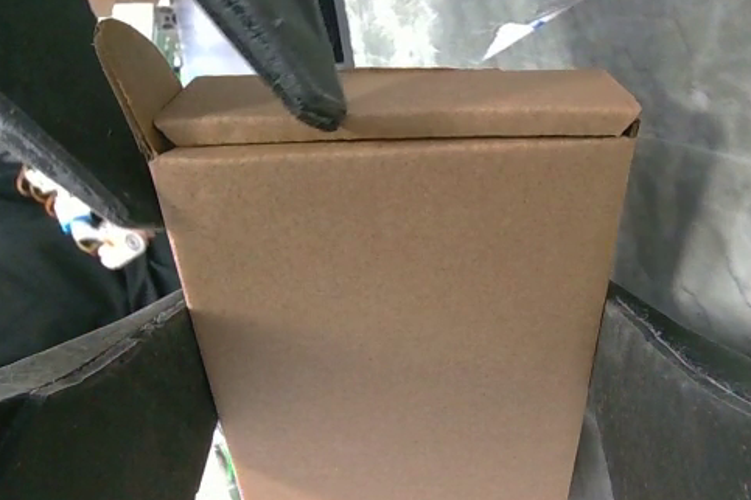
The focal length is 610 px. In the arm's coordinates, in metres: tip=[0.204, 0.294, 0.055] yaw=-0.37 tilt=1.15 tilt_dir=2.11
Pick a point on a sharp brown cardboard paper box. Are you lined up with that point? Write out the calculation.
Sharp brown cardboard paper box: at (395, 274)
Going straight down, the gripper lands at: (554, 256)
Error right in the picture ≈ 0.028 m (as if seen from straight overhead; perspective puts the point's pixel left of the landing spot)
Error up in the picture ≈ 0.016 m (as if seen from straight overhead; perspective puts the point's pixel below the landing spot)
Picture right, in the arm's axes = (cos(yaw), sin(yaw)) = (cos(-0.37), sin(-0.37)) = (0.932, -0.362)
Picture up, in the arm's axes = (-sin(yaw), cos(yaw)) = (0.362, 0.932)
Move = error right * picture right + error up * picture up = 0.028 * (0.932, -0.362) + 0.016 * (0.362, 0.932) = (0.032, 0.005) m
Goal = tip + move = (0.204, 0.294) + (0.032, 0.005) = (0.236, 0.299) m
Length of the move = sqrt(0.032^2 + 0.005^2) = 0.032 m
Lined up (within 0.02 m)? 0.032 >= 0.02, so no
